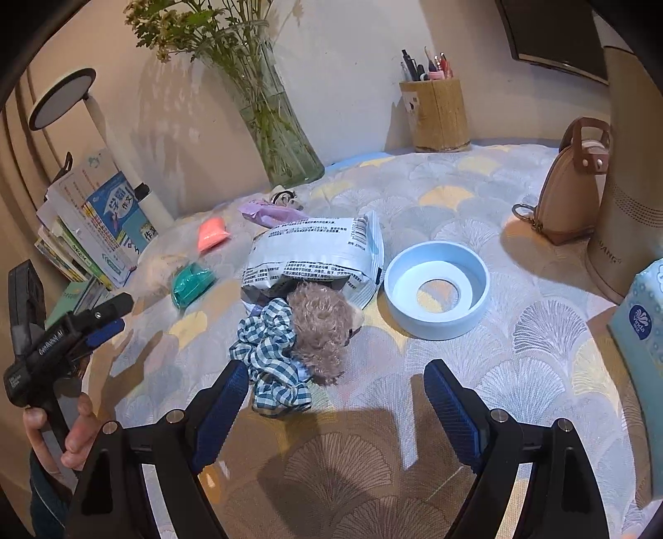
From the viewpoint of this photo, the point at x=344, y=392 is 13.6 cm away.
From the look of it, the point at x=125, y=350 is 23.9 cm from the camera.
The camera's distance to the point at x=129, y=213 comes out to 42.6 cm.
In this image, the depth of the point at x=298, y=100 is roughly 33.2 cm.
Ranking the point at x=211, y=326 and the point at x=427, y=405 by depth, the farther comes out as the point at x=211, y=326.
